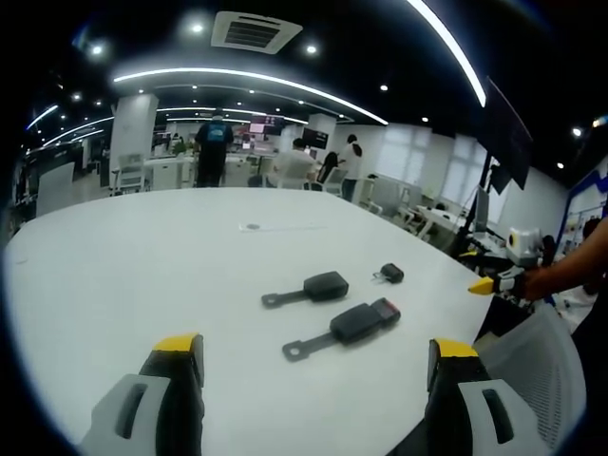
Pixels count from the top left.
Depth ordering question: point (152, 178) in front of point (239, 310) relative to the camera? True or false?
False

Looking at this photo, what's the depth of point (187, 167)? Reply in plain English.
Somewhere near 229.5 cm.

What's the length of the vector from point (315, 200) to point (239, 310)? Reply in plain English.
About 87.3 cm apart.

How far does the camera sit from point (315, 200)? Reply in plain English.
It's about 107.7 cm away.

Is point (359, 326) set back farther from the camera than point (223, 270)? True or false?
False

What depth would a depth sensor at the camera report for point (370, 360)? Reply in plain English.
24.1 cm from the camera.

How far is it from point (223, 270) over to point (187, 167)? Reply in plain English.
Around 275.8 cm.

